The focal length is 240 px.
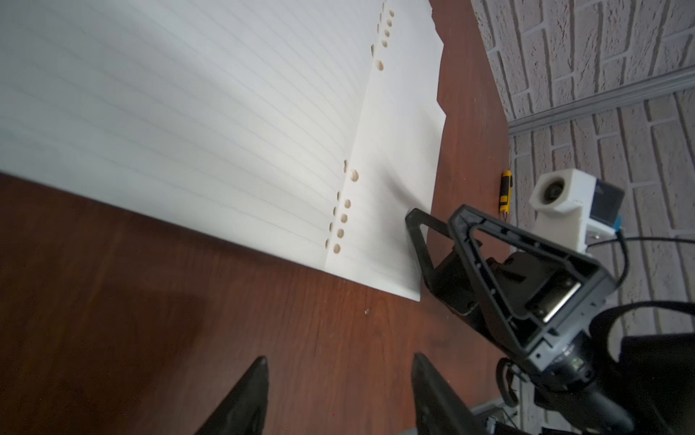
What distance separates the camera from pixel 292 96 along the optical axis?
14.1 centimetres

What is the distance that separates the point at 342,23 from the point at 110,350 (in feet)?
0.71

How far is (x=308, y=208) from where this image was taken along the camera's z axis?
0.484 feet

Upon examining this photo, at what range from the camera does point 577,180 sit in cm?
18.8

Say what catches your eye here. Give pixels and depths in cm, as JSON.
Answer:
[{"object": "yellow utility knife", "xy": [506, 189], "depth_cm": 59.1}]

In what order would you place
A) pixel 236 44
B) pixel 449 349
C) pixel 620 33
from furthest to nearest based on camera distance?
pixel 620 33, pixel 449 349, pixel 236 44

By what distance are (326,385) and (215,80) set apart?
0.556 ft

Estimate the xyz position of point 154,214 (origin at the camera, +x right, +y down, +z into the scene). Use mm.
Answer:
(-73, -4, 95)

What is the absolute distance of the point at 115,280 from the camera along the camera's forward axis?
0.09m

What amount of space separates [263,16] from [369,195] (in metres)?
0.12

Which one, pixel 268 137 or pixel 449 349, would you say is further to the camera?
pixel 449 349

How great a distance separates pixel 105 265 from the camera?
8.6 cm

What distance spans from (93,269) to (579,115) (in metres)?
1.05

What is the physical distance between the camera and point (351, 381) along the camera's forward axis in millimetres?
170

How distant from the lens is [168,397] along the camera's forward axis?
0.10m

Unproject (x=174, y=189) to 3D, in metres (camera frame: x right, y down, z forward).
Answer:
(-0.069, -0.013, 0.099)

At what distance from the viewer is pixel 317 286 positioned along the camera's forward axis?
0.500 ft

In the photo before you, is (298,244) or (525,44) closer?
(298,244)
